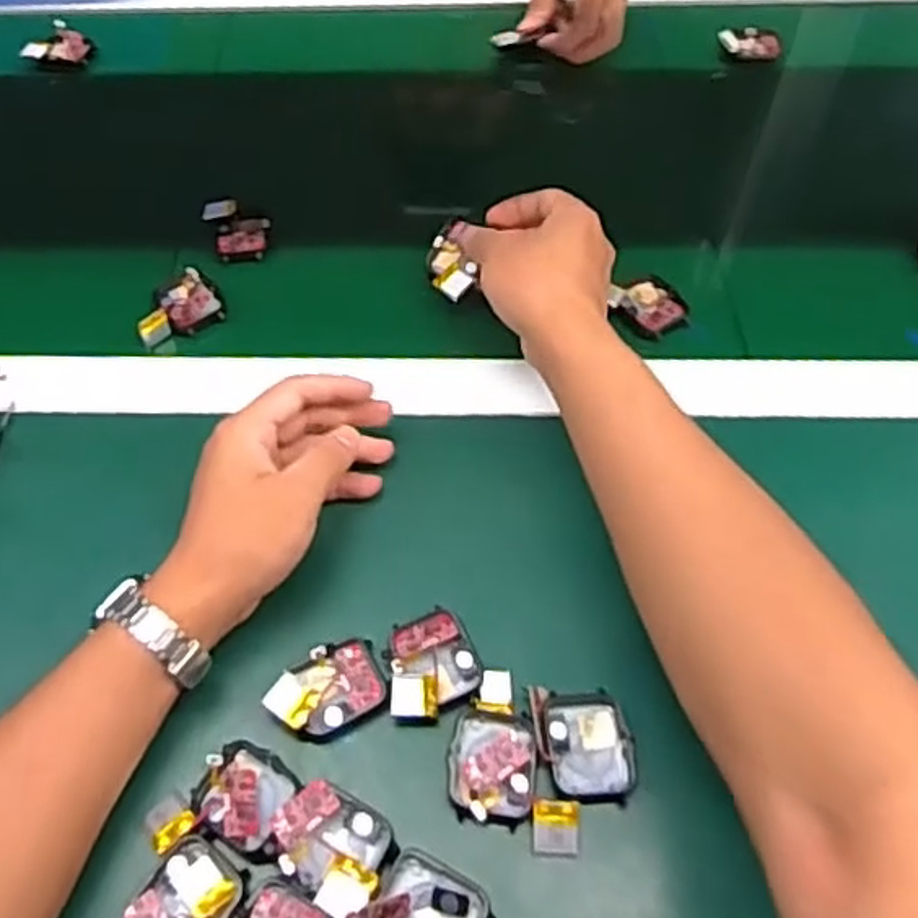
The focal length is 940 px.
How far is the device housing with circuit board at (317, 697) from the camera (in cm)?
44.1
